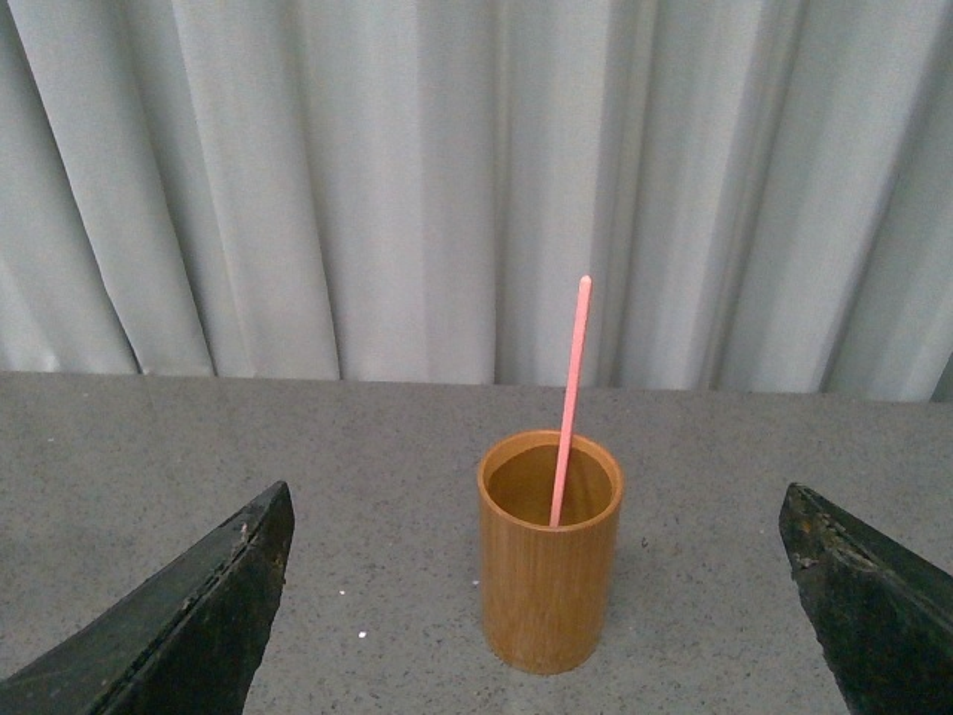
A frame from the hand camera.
<question>how wide the holder at (547,583) is in millimetres? Digits only.</question>
<answer>73</answer>
<question>Guess the length of the holder at (547,583). I need it in millimetres. Digits only.</question>
<answer>149</answer>
<question>What's the camera depth reading for the holder at (547,583) in millimetres? Digits only.</question>
<answer>317</answer>
